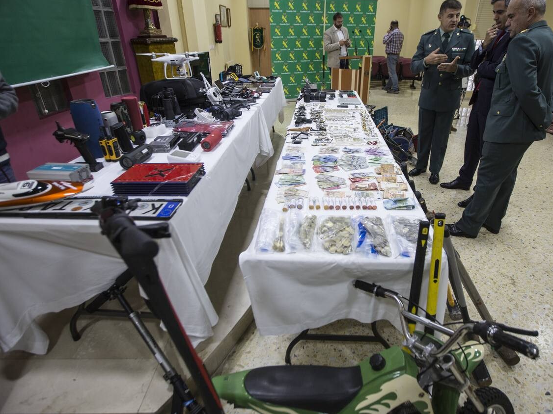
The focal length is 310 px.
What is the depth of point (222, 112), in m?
2.475
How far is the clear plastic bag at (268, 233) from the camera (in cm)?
128.1
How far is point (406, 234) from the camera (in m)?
1.248
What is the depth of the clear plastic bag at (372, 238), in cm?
123.6
